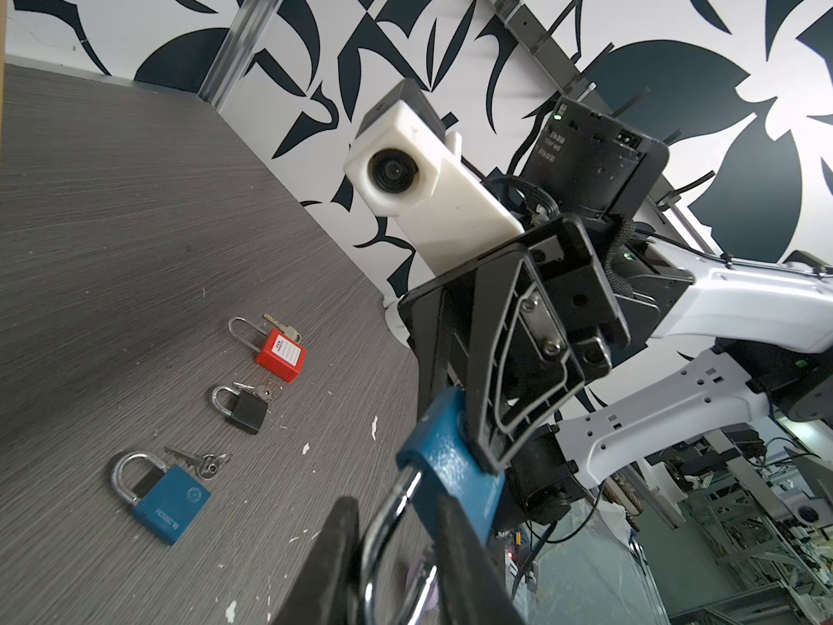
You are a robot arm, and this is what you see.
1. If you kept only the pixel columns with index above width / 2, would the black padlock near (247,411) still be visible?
no
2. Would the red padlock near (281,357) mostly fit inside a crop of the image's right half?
no
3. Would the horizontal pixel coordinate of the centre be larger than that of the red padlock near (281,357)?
yes
